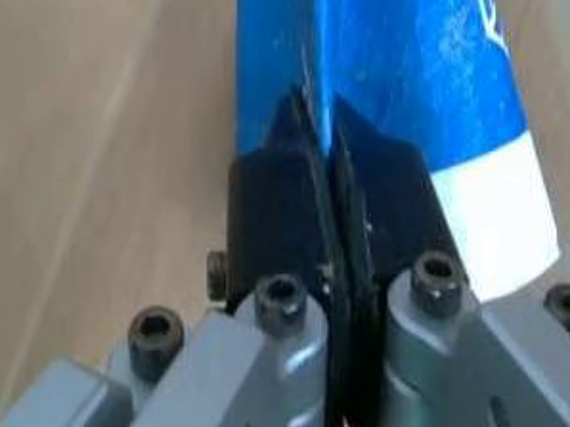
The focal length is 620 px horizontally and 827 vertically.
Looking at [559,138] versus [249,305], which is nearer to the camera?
[249,305]

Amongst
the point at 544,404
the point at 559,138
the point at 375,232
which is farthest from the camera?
the point at 559,138

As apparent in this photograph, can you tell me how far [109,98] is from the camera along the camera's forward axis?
0.231 meters

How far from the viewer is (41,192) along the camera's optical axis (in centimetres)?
23.7

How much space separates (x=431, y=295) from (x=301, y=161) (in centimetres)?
3.4

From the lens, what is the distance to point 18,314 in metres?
0.238

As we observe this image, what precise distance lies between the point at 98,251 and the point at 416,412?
6.37 inches

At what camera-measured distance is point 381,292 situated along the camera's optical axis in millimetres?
100

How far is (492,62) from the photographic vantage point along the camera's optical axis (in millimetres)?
133

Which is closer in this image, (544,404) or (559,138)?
(544,404)

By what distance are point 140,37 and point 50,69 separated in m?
0.040

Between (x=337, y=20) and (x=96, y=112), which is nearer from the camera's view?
(x=337, y=20)

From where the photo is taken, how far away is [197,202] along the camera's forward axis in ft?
0.732

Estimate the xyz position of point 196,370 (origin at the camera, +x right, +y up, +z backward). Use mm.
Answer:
(-11, -14, -77)

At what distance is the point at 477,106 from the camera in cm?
13.3

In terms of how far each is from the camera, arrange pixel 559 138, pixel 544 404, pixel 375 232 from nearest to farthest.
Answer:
1. pixel 544 404
2. pixel 375 232
3. pixel 559 138

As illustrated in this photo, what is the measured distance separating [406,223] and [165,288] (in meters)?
0.135

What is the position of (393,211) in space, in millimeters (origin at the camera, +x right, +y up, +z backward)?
(19, 0, -109)

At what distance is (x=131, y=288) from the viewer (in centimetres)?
22.8

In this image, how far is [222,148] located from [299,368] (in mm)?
139

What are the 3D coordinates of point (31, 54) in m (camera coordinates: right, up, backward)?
(-0.102, 0.048, -0.238)

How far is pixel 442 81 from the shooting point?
0.431 ft

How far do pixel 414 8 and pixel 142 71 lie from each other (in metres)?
0.127
